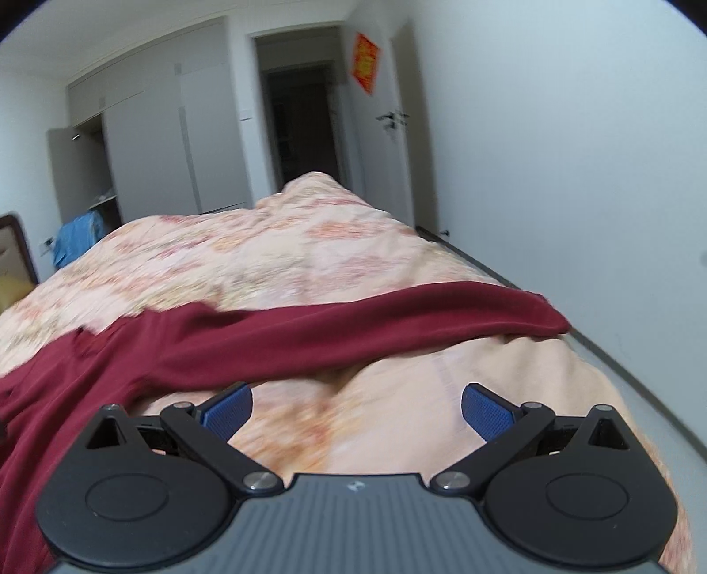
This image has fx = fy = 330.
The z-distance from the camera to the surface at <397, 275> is 0.41 m.
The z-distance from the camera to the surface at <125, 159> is 2.23 m.
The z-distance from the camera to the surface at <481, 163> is 1.67 m.
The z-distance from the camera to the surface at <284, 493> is 0.05 m.
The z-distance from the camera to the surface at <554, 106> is 0.99 m.
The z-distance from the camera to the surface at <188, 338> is 0.34 m.
